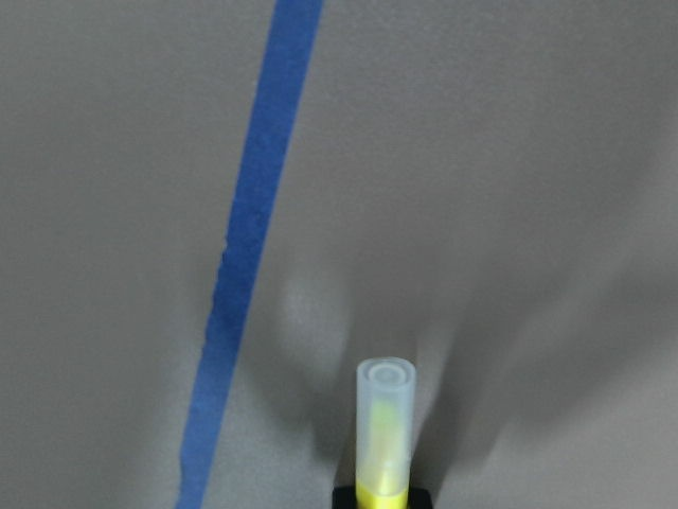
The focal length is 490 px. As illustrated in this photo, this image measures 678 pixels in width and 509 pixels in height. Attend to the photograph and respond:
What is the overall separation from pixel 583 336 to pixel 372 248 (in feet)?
0.210

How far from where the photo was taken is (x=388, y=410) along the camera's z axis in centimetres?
12.8

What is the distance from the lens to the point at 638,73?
0.363ft

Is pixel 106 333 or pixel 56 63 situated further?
pixel 106 333

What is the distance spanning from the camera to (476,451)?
0.488ft

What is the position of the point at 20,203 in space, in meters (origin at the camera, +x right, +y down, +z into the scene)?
(-0.080, -0.013, 0.123)

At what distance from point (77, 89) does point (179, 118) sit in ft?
0.078

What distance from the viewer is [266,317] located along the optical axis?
133 mm

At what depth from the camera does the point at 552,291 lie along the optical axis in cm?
13.0

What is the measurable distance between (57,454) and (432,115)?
149mm

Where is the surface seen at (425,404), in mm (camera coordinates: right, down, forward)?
(25, 44, 143)

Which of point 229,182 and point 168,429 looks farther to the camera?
point 168,429

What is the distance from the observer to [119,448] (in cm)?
15.0

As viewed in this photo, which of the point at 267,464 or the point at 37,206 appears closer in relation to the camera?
the point at 37,206

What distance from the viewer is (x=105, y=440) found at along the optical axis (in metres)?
0.149

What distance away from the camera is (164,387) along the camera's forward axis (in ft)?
0.465

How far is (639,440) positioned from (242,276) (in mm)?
128

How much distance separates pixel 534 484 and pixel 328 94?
13.2 centimetres

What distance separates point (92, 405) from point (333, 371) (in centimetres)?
7.2

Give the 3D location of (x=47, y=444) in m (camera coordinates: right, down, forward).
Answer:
(-0.090, 0.059, 0.149)

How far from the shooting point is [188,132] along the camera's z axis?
0.381 feet
